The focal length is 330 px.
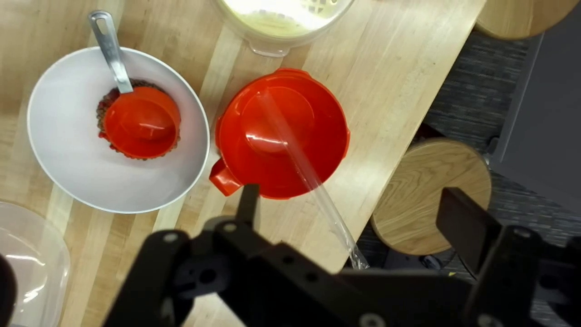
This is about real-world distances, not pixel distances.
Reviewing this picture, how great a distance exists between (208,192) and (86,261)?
0.648 ft

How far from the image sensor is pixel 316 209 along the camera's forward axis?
0.481m

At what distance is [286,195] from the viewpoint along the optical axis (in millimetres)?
390

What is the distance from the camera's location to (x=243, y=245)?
106 mm

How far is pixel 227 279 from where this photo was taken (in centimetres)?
11.6

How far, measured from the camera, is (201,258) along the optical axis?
11.0 cm

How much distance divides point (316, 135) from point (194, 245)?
0.314 metres

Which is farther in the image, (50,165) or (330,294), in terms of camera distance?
(50,165)

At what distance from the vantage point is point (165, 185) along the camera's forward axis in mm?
388

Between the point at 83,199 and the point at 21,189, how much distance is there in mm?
133

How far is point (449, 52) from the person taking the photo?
1.390ft

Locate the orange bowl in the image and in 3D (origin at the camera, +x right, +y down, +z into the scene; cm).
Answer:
(318, 129), at (3.4, -4.2, 40.9)

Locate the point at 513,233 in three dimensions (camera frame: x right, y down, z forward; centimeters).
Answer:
(7.7, 2.4, 11.5)

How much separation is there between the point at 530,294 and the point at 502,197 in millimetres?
1854

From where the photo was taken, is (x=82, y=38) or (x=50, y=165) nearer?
(x=50, y=165)

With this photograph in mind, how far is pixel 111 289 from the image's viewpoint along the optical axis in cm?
48.3

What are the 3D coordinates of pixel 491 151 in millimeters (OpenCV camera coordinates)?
(879, -56, 1462)

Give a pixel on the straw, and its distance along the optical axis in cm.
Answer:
(328, 204), 47.5 cm

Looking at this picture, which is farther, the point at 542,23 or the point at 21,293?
the point at 542,23
